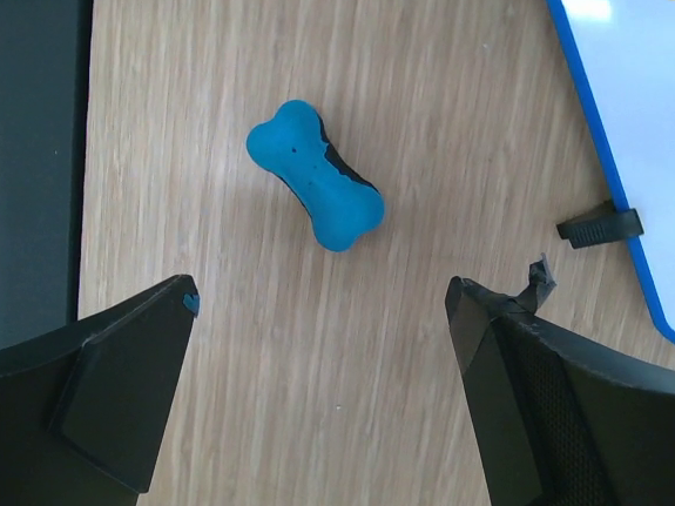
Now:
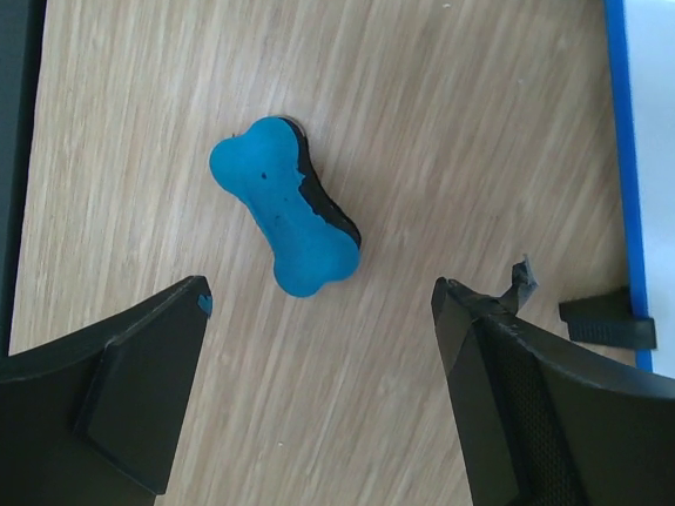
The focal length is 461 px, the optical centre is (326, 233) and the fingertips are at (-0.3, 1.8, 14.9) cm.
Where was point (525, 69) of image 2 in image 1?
[486, 36]
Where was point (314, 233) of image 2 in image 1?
[342, 191]
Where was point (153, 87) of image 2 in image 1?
[186, 98]
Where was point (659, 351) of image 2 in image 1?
[646, 236]
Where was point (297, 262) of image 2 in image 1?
[331, 219]
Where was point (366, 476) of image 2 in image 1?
[422, 423]
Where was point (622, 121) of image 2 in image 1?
[576, 72]
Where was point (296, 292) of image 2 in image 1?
[333, 247]
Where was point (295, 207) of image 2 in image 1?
[324, 172]
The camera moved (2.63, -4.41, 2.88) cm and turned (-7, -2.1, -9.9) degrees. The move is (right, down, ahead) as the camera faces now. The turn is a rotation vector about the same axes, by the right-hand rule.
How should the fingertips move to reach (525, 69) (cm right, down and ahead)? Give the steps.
In image 1: (486, 36)
Lens distortion: small
With the camera's turn undone = (486, 36) rotated by (7, 2.1, 9.9) degrees = (555, -3)
Disparity in y = -3 - 69 = -72 px
Pixels from centre = -3 - 233 = -236 px
Depth = (focal length * move down - pixels from centre * move ahead) / disparity = (461 * (-4.41) - (-236) * 2.88) / (-72) = (-2033.01 - (-679.68)) / (-72) = -1353.33 / (-72) = 18.8 cm
Right of the camera = (x - centre x) * depth / focal length = (525 - 326) * 18.8 / 461 = 8.1 cm
Down from the camera = (y - centre y) * depth / focal length = (69 - 233) * 18.8 / 461 = -6.7 cm
Offset = (right, down, depth) - fingertips = (8.1, -6.7, 18.8) - (-0.3, 1.8, 14.9) = (8.4, -8.5, 3.9) cm
Is that point where the fingertips would close? no
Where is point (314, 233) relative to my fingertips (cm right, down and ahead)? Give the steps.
In image 1: (342, 191)
Lens distortion: small
With the camera's turn undone = (342, 191) rotated by (7, 2.1, 9.9) degrees = (371, 138)
Disparity in y = 138 - 233 = -95 px
Pixels from centre = 138 - 233 = -95 px
Depth = (focal length * move down - pixels from centre * move ahead) / disparity = (461 * (-4.41) - (-95) * 2.88) / (-95) = (-2033.01 - (-273.6)) / (-95) = -1759.41 / (-95) = 18.5 cm
Right of the camera = (x - centre x) * depth / focal length = (314 - 326) * 18.5 / 461 = -0.5 cm
Down from the camera = (y - centre y) * depth / focal length = (233 - 233) * 18.5 / 461 = 0.0 cm
Offset = (right, down, depth) - fingertips = (-0.5, 0.0, 18.5) - (-0.3, 1.8, 14.9) = (-0.2, -1.8, 3.6) cm
Is that point where the fingertips would close? no
